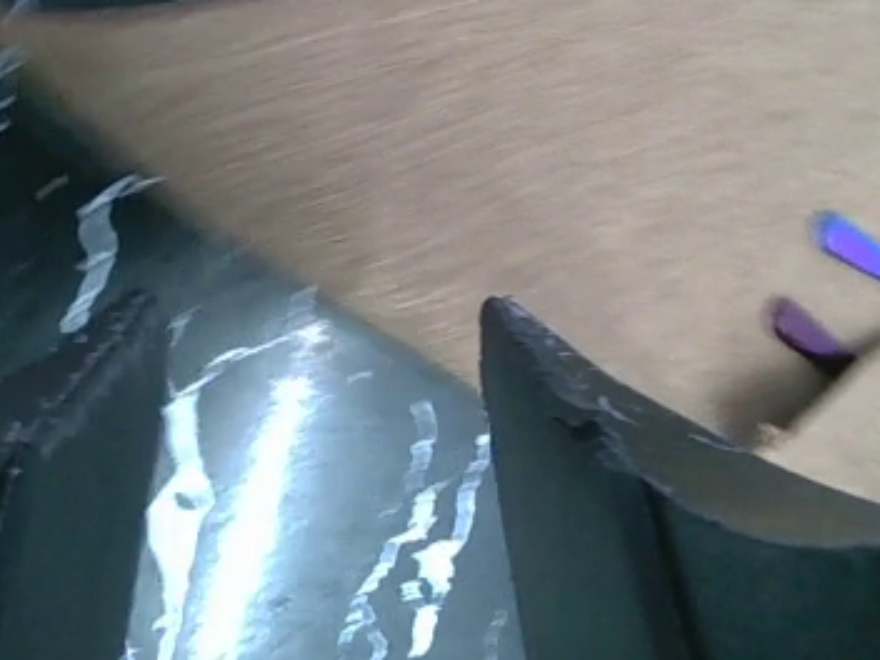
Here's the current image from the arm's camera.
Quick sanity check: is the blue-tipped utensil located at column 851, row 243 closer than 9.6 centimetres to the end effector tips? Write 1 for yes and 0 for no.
0

